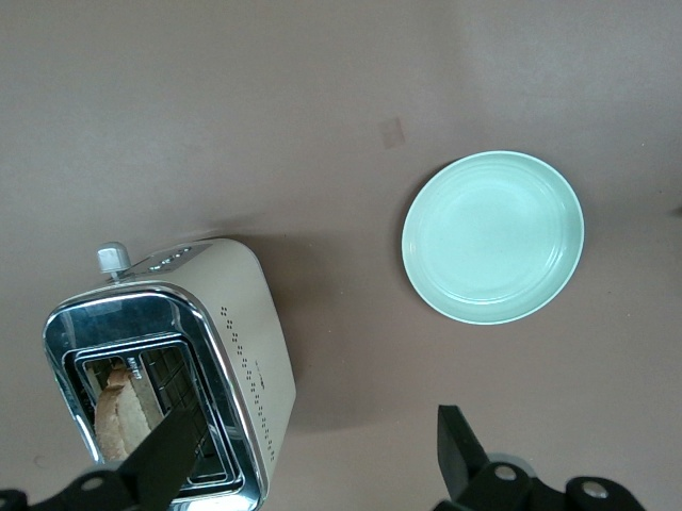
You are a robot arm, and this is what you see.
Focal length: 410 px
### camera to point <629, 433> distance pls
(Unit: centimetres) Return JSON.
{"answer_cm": 54.8}

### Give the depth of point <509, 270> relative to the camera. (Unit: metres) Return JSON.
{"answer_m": 0.484}

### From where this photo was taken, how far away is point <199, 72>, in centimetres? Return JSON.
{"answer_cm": 44.5}

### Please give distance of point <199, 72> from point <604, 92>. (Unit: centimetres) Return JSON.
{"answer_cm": 43.2}

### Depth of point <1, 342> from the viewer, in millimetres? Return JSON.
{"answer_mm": 553}

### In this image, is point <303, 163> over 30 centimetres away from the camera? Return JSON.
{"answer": true}

